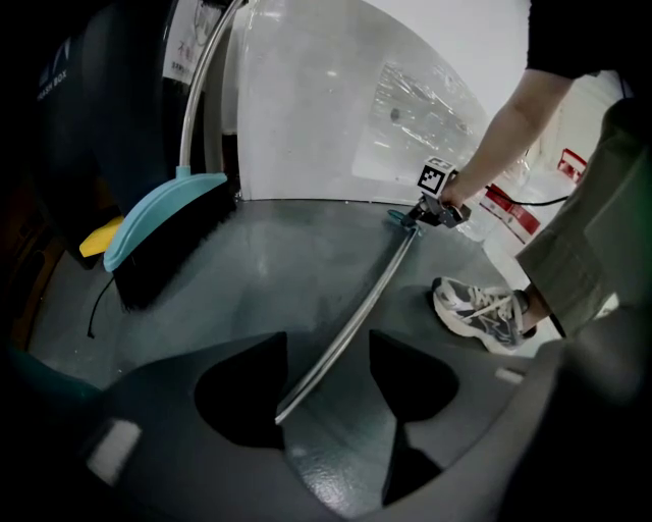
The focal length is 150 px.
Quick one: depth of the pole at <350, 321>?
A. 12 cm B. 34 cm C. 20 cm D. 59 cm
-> C
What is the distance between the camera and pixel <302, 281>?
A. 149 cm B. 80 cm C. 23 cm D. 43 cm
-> C
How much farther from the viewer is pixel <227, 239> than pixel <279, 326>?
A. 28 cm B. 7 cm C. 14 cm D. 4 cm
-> B
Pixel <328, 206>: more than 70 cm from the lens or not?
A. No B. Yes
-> A
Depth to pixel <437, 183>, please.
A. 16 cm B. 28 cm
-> B
